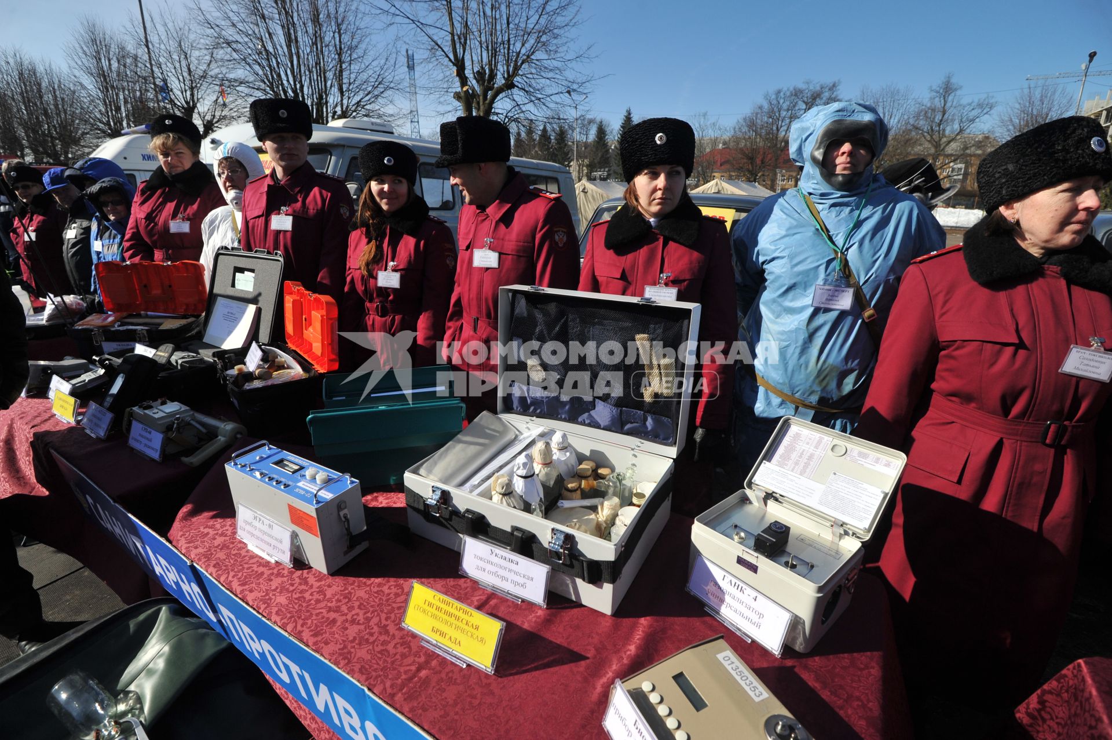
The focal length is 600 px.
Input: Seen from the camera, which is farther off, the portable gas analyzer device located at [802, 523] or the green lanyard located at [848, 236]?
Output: The green lanyard
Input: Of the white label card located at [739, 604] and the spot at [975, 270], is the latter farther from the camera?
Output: Yes
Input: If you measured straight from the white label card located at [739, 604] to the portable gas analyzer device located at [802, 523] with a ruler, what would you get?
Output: 0.19m
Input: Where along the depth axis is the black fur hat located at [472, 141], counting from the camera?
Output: 1.85m
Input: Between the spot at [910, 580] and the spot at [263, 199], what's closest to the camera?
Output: The spot at [910, 580]
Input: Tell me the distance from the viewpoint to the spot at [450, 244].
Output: 2.11m
